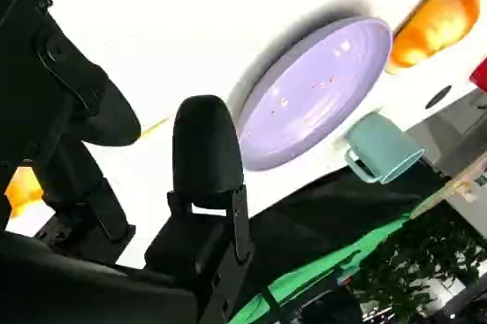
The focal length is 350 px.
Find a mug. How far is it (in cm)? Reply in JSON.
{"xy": [387, 151], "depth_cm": 52.2}
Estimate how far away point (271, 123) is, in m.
0.394
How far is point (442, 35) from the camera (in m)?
0.368
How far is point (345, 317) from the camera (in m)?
2.813
